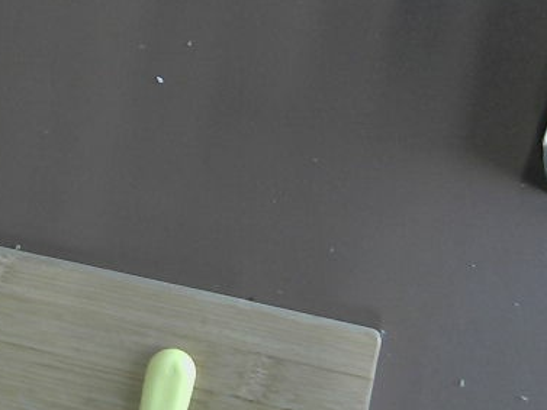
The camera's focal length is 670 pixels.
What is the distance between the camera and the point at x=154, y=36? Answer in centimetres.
It's about 33.5 cm away.
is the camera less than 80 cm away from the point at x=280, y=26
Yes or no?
Yes
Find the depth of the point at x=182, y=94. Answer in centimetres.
About 33.3 cm from the camera.
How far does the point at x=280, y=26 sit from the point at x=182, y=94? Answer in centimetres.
My estimate is 5.9 cm.
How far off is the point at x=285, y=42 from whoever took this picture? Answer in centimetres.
Maybe 32.8 cm.
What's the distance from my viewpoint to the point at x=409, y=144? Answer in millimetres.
It's 321 mm away.
